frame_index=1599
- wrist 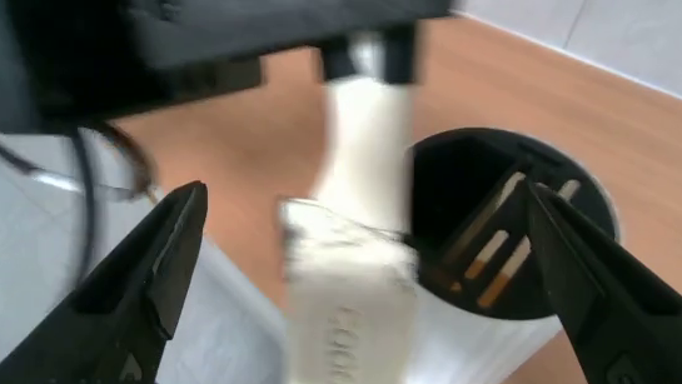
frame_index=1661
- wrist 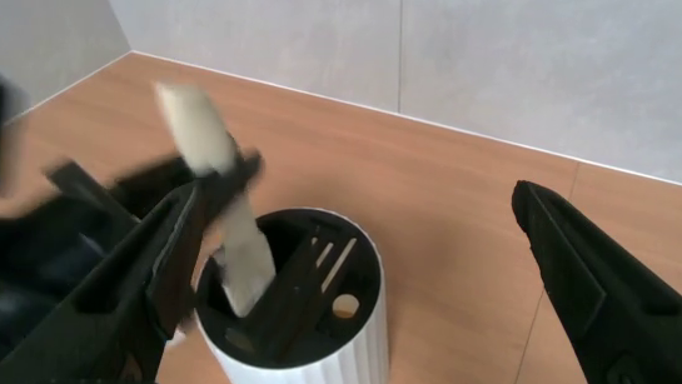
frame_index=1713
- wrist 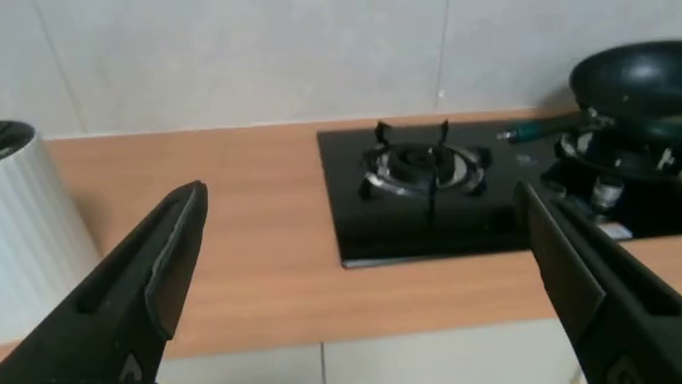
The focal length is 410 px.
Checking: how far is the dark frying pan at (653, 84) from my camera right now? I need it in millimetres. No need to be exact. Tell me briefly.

Roughly 733mm from the viewpoint.

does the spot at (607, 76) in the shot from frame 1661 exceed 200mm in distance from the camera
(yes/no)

yes

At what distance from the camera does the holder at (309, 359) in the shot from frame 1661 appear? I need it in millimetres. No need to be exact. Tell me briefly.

Somewhere near 280mm.

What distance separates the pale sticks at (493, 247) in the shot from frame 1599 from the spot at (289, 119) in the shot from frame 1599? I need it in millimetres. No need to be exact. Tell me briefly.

Roughly 453mm in a straight line.

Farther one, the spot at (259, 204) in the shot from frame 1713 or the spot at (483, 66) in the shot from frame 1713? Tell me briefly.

The spot at (483, 66) in the shot from frame 1713 is the more distant one.

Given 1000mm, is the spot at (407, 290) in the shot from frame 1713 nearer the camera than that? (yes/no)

yes

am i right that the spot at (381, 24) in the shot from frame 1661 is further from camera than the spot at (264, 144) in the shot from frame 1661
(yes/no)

no

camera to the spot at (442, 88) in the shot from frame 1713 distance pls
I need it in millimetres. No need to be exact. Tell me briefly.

Roughly 954mm from the viewpoint.

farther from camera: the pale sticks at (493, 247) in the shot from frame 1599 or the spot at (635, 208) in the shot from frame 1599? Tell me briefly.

The spot at (635, 208) in the shot from frame 1599 is the more distant one.

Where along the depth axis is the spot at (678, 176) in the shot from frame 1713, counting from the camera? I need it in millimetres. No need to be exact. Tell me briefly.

It's 689mm away.

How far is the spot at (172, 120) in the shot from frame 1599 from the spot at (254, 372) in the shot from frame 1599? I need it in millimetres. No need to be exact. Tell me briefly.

Best guess: 851mm.

